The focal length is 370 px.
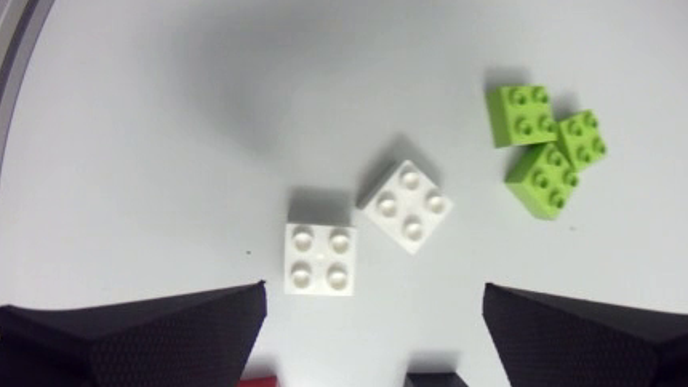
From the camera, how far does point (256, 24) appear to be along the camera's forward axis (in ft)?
0.56

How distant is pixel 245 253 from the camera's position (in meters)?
0.17

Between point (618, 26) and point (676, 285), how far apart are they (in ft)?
0.77

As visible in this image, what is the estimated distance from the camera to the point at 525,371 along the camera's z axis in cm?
7.7

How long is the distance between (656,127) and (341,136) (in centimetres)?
25.4

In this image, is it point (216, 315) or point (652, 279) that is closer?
point (216, 315)

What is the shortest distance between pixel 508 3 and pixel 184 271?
241 millimetres

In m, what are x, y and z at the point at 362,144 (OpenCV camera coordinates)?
(0.009, -0.024, 0.178)

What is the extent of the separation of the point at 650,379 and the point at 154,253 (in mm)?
192

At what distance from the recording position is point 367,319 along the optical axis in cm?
17.9

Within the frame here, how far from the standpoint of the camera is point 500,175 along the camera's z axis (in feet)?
0.62

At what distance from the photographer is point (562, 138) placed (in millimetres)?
175

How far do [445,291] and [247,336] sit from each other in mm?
119

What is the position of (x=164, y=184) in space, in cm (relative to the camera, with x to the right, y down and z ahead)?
(-8.9, -0.5, 16.5)

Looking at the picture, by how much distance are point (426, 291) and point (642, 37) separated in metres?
0.28

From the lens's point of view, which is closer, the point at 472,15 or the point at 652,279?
the point at 472,15

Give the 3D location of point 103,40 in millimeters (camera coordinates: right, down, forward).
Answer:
(-137, -84, 158)

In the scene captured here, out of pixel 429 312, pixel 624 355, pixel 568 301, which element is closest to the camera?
pixel 624 355

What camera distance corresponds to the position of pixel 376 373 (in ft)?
0.59

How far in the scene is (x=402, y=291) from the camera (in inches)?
7.12

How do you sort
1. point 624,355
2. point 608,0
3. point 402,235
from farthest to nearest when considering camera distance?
1. point 608,0
2. point 402,235
3. point 624,355

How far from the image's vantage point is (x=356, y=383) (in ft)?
0.58
